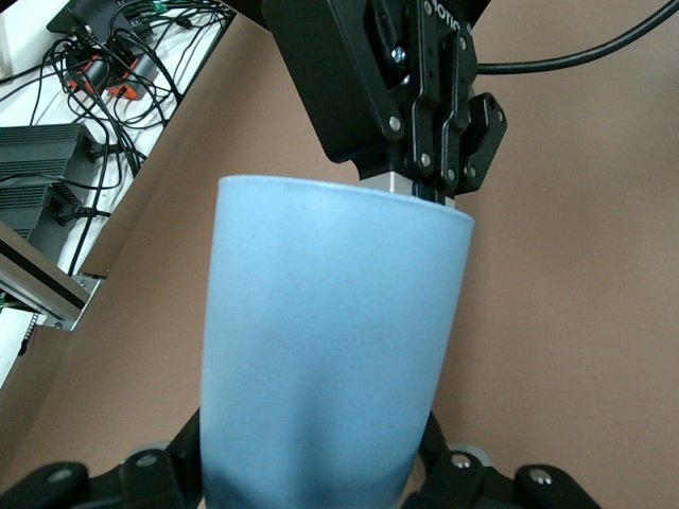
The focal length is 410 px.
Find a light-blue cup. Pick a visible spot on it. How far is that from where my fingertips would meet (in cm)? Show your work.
Where the fingertips would meet: at (317, 414), depth: about 16.4 cm
Light-blue cup: at (335, 280), depth: about 9.2 cm
Forward = object depth - fingertip depth = 9.2 - 16.4 = -7.2 cm
Right of the fingertips: about 0.9 cm
Down from the fingertips: about -5.7 cm
Distance = sqrt(forward^2 + right^2 + down^2) = sqrt((-7.2)^2 + 0.9^2 + (-5.7)^2) = 9.2 cm
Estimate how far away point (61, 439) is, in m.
0.433
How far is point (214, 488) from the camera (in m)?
0.111
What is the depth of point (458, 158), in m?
0.171
